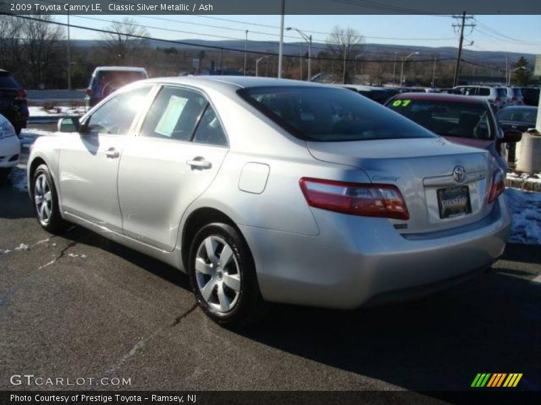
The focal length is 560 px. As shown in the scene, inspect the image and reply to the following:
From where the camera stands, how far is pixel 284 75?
74062 mm

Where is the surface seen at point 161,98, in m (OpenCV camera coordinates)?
(-0.85, -0.81, 4.38)

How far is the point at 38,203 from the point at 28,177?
37 centimetres

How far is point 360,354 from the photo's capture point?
132 inches

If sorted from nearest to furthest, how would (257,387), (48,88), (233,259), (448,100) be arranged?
(257,387) < (233,259) < (448,100) < (48,88)

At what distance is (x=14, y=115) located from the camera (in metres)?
12.4

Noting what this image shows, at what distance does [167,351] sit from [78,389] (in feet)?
1.88

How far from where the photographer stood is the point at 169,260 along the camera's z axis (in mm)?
4043

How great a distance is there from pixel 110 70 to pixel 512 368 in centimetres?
1505

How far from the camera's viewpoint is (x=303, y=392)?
2910 mm

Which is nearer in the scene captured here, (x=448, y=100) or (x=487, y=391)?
(x=487, y=391)

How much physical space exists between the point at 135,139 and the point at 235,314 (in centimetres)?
172

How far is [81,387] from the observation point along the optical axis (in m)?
2.91

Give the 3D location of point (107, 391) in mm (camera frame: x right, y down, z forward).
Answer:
(-845, 978, 2889)

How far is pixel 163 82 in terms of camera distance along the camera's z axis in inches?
175

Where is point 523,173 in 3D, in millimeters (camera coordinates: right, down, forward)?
(4350, -507, 9617)

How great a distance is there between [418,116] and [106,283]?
16.0ft

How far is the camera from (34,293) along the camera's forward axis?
4145mm

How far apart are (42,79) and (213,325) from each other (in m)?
71.8

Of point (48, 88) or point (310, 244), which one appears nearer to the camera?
point (310, 244)

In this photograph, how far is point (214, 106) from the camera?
3898 millimetres

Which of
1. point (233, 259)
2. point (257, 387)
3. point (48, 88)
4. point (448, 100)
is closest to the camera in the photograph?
point (257, 387)
